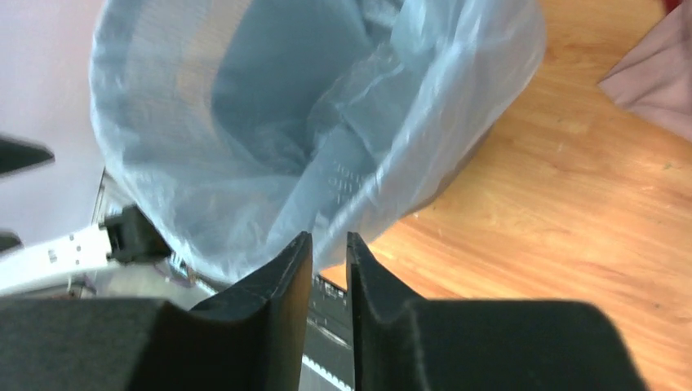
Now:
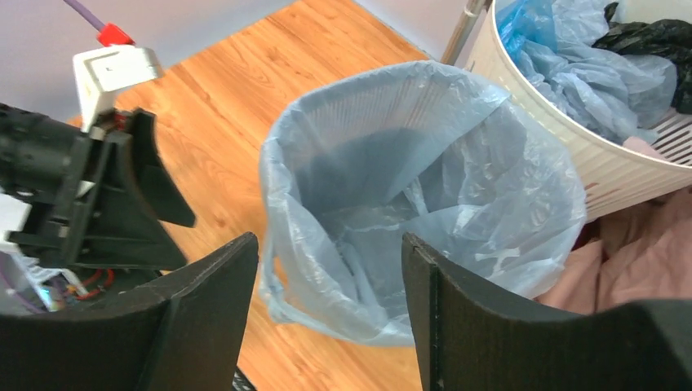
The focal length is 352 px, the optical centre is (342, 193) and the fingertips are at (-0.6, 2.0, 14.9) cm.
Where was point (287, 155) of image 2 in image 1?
[133, 109]
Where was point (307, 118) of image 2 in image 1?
[134, 46]
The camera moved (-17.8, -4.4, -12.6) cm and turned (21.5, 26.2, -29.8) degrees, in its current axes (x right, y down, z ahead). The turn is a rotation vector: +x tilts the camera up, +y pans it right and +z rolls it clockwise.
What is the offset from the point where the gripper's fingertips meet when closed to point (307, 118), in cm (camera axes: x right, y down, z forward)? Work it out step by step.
In image 1: (134, 46)
Lens distortion: small
Without the rotation = (134, 46) rotated by (-21.5, -26.2, 29.8) degrees = (5, 9)
Parallax in x = 5 - 307 = -302 px
Pixels from centre = 5 - 342 = -337 px
Depth = (focal length × move right - pixels from centre × move ahead) / parallax = (352 × (-17.8) - (-337) × (-12.6)) / (-302) = (-6265.6 - 4246.2) / (-302) = -10511.8 / (-302) = 34.8 cm
Right of the camera = (x - centre x) × depth / focal length = (307 - 342) × 34.8 / 352 = -3.5 cm
Down from the camera = (y - centre y) × depth / focal length = (118 - 193) × 34.8 / 352 = -7.4 cm
From the fingertips = (right, down, depth) - fingertips = (-3.5, -7.4, 34.8) - (-0.6, 2.0, 14.9) = (-2.9, -9.4, 19.9) cm
Is that point where the fingertips would close? no
